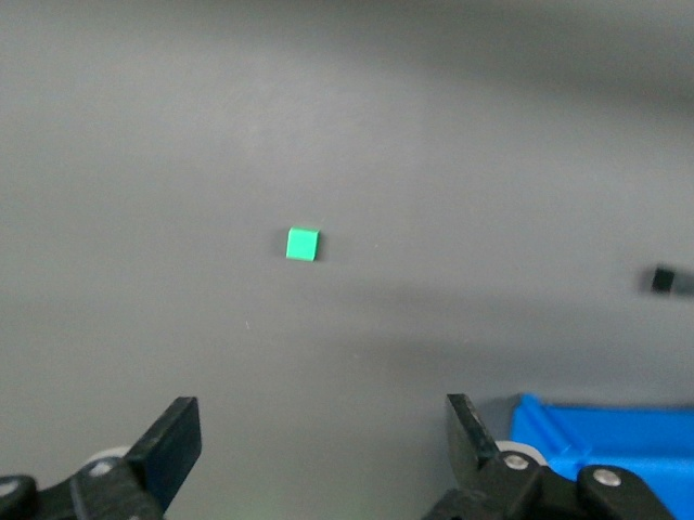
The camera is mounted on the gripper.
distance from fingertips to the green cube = 387 mm.
